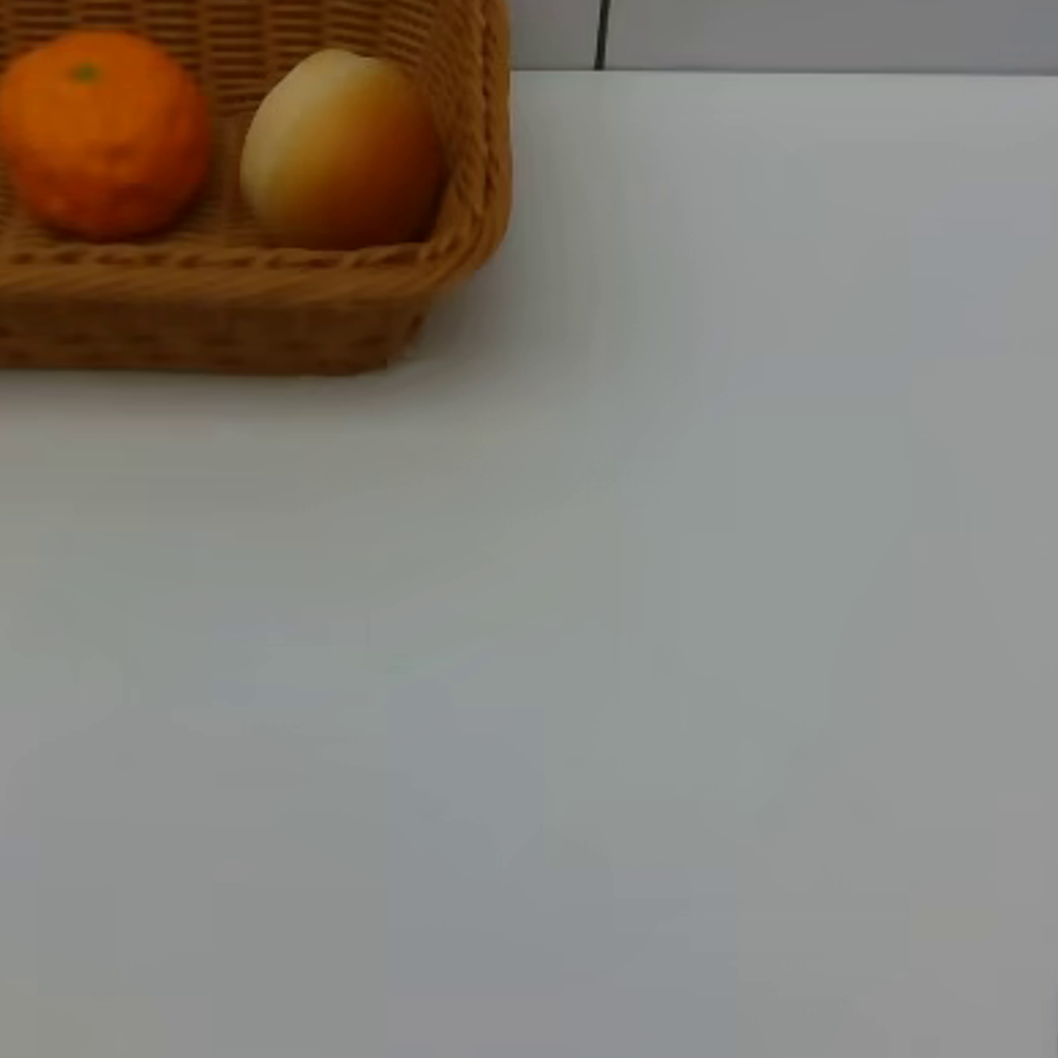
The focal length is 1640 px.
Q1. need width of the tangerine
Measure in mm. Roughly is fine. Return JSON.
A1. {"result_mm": 73}

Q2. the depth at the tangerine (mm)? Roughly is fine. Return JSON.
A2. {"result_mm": 557}

